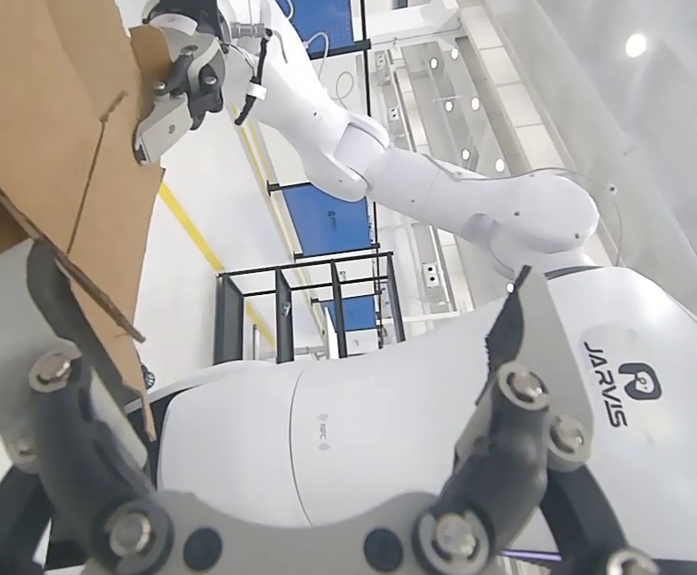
<question>what's the real distance the spot at pixel (336, 236) to the spot at pixel (498, 133)
[centimetres]</question>
<answer>245 centimetres</answer>
<question>Depth estimate for the spot at pixel (336, 236), please. [centimetres]</question>
<answer>496 centimetres</answer>
<question>Which is closer to where the photo was taken from, the spot at pixel (308, 489) or the spot at pixel (221, 377)?</question>
<answer>The spot at pixel (308, 489)</answer>
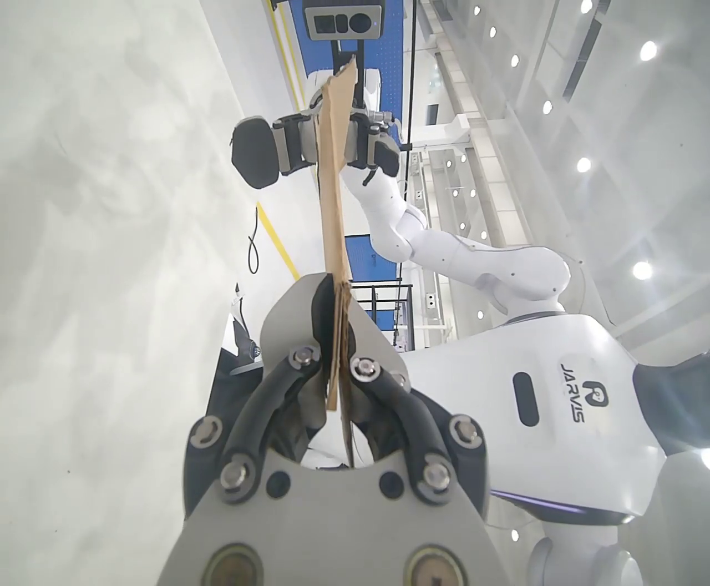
<question>what's the real distance the spot at pixel (424, 114) to the spot at pixel (488, 193)
[centimetres]</question>
<answer>226 centimetres</answer>
<question>Depth estimate for the spot at pixel (488, 193), please. [centimetres]</question>
<answer>482 centimetres</answer>
<question>Which is closer to where the photo was taken from, the spot at pixel (432, 291) or the spot at pixel (66, 419)?</question>
<answer>The spot at pixel (66, 419)</answer>
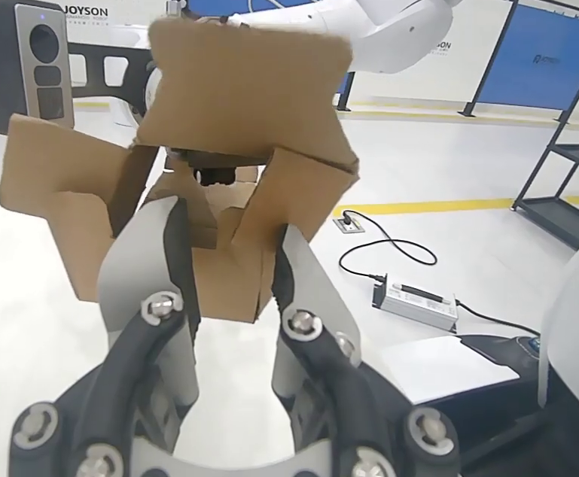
<question>what's the real distance the spot at pixel (205, 428) to the spot at pixel (146, 466)
[centimetres]</question>
<answer>27 centimetres</answer>
<question>Depth estimate for the spot at pixel (346, 332), please. [centimetres]</question>
<answer>9 centimetres</answer>
<question>Which is closer to where the photo was taken from, the spot at pixel (381, 171) or the spot at pixel (205, 428)?</question>
<answer>The spot at pixel (205, 428)</answer>
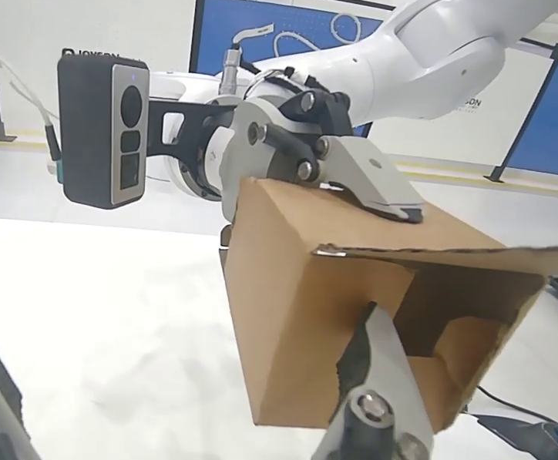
<question>what's the real distance the spot at pixel (433, 180) to the spot at pixel (75, 227)
[centimetres]</question>
<answer>350 centimetres</answer>
<question>Depth estimate for the spot at pixel (48, 18), please. [centimetres]</question>
<answer>232 centimetres</answer>
<question>Which is closer to where the photo was taken from, the spot at pixel (334, 226) or the spot at pixel (75, 227)?</question>
<answer>The spot at pixel (334, 226)</answer>
